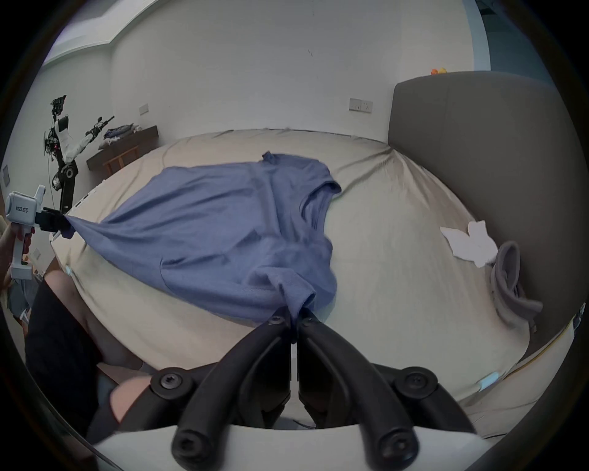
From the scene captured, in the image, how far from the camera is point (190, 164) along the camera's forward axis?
620mm

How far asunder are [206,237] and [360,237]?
26.4 centimetres

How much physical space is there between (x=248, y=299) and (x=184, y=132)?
6.210 feet

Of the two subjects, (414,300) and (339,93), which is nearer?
(414,300)

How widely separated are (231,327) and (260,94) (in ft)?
4.986

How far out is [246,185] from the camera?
0.409m

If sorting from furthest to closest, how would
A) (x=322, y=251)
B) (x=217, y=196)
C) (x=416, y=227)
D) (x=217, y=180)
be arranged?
(x=217, y=180) > (x=217, y=196) > (x=416, y=227) > (x=322, y=251)

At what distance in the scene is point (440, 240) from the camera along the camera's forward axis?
28.2 centimetres

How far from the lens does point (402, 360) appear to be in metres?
0.142

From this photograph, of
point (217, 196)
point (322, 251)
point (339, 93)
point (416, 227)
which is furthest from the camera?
point (339, 93)

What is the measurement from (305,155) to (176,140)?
152.5cm

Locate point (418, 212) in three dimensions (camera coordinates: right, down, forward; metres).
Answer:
(0.302, -0.057, 0.354)

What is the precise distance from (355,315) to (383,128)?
57.11 inches

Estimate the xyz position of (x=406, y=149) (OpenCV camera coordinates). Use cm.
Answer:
(67.0, -51.9, 82.5)

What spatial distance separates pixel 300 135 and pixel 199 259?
1.050 meters

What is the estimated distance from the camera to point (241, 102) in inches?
43.78

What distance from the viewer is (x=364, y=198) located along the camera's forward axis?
1.283 ft

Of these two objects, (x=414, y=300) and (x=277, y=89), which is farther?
(x=277, y=89)

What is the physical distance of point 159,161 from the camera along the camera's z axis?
0.744 m

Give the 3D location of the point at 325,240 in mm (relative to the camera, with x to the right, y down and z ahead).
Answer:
(50, 8, 275)

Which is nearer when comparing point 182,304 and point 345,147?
point 182,304

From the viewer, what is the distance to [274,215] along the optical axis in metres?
0.315

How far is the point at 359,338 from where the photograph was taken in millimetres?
168
